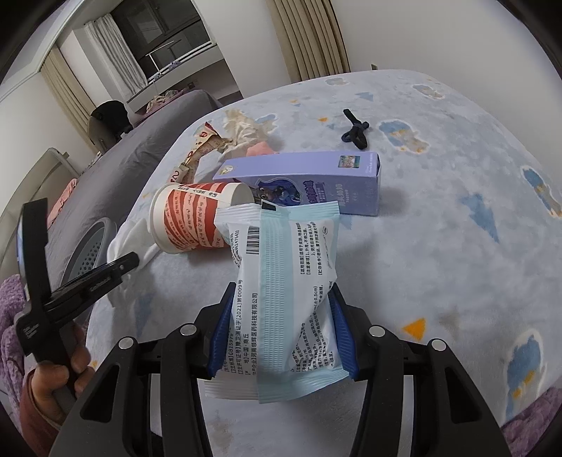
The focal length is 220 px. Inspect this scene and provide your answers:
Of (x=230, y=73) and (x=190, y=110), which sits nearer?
(x=190, y=110)

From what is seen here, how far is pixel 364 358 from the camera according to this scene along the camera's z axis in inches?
2.60

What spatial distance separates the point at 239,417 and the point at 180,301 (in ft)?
0.39

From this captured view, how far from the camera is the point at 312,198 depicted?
178 millimetres

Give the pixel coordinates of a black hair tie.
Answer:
(357,134)

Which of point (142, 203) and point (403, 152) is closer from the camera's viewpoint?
point (403, 152)

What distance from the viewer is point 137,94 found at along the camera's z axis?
1.75 m

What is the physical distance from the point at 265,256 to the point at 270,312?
0.03m

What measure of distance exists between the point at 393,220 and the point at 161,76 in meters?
2.85

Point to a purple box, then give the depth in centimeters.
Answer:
[309,183], 16.5 centimeters

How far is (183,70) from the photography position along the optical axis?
5.289 ft

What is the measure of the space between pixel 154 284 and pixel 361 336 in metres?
0.22

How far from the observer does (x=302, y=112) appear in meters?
0.33

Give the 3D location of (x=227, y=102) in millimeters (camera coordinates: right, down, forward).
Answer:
(-655, -1635, 2127)

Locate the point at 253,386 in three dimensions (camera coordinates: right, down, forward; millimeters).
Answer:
(-14, 72, 87)

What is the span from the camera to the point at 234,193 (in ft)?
0.53

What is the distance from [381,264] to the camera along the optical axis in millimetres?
145

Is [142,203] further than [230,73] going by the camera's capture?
No

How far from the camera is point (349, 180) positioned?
5.79 inches
